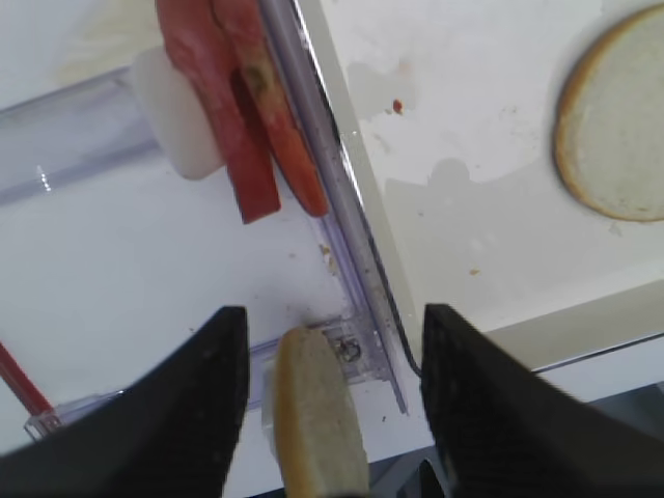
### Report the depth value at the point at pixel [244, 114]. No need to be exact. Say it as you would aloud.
Fourteen centimetres

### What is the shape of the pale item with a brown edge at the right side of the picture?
Round and flat

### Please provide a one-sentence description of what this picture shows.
Two dark gripper fingers are positioned above light-coloured trays or compartments holding long red pieces, a white piece, a brown-edged bread-like piece and a pale disc.

